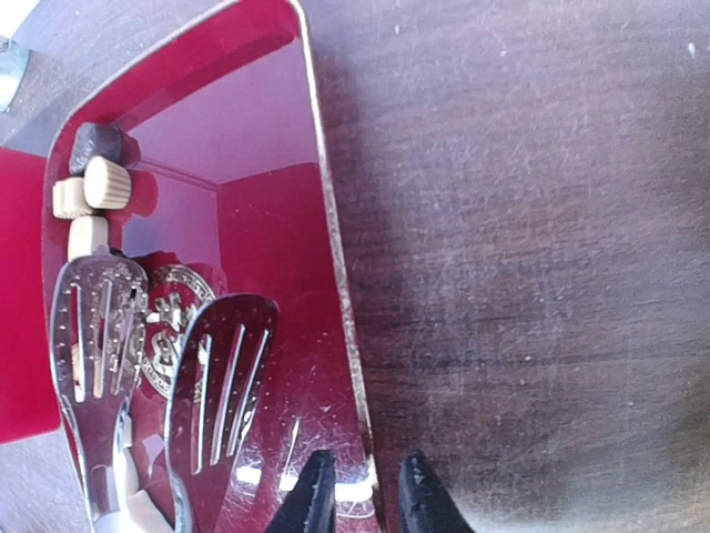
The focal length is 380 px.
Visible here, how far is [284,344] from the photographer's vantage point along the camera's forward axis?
4.47 inches

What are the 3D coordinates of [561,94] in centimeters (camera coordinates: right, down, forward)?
(6.1, -5.1, 9.5)

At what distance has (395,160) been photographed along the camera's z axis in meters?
0.111

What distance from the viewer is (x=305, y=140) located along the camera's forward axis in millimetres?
117

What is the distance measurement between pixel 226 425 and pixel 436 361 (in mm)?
64

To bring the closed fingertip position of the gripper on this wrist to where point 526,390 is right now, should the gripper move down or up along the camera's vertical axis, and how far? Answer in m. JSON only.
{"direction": "up", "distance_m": 0.019}

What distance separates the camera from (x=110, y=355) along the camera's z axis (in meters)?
0.105

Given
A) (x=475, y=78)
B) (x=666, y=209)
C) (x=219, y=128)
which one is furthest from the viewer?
(x=219, y=128)

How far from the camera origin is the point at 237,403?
103 mm

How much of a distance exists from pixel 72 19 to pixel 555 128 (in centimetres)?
36.5

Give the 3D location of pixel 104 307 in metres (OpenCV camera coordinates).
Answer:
(-0.083, 0.014, 0.103)

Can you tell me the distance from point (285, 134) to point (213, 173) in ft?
0.100

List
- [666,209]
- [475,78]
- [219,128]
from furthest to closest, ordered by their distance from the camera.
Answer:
[219,128]
[475,78]
[666,209]

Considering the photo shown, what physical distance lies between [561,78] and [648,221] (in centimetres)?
5.0

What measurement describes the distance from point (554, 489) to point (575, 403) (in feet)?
0.093

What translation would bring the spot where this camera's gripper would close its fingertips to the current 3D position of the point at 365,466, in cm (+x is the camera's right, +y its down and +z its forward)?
(0.0, 0.8, 1.3)

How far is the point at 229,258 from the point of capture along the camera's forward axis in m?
0.122

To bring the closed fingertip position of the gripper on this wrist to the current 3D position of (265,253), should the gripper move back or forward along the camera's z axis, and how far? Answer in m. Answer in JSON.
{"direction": "forward", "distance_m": 0.026}

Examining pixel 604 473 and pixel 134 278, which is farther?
pixel 134 278

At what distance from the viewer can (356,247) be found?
0.113 m

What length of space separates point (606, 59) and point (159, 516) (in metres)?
0.252

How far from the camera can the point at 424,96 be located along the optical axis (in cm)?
10.9

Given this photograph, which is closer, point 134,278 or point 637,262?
point 637,262

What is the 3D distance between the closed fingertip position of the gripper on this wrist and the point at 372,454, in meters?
0.009

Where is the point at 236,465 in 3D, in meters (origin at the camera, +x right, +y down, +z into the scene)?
(-0.045, 0.073, 0.118)

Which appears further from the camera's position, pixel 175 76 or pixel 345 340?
pixel 175 76

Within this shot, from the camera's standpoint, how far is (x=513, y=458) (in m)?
0.094
